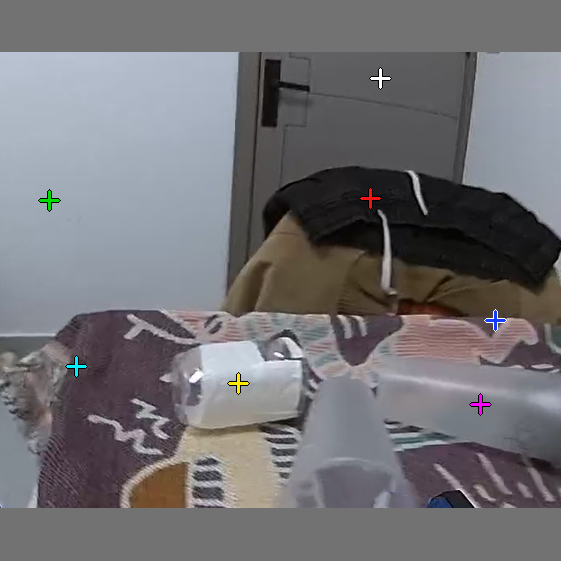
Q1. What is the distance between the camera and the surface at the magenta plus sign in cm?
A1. The surface at the magenta plus sign sits about 39.9 cm away.

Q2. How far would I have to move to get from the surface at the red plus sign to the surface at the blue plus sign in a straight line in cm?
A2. Around 29.4 cm, point to point.

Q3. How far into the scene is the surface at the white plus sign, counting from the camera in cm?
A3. 169.9 cm or so.

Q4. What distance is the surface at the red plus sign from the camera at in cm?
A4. Roughly 79.8 cm.

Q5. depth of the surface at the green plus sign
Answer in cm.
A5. The depth is 160.8 cm.

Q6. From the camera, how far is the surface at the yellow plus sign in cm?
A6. 38.3 cm, roughly.

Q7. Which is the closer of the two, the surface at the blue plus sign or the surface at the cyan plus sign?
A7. Closer: the surface at the cyan plus sign

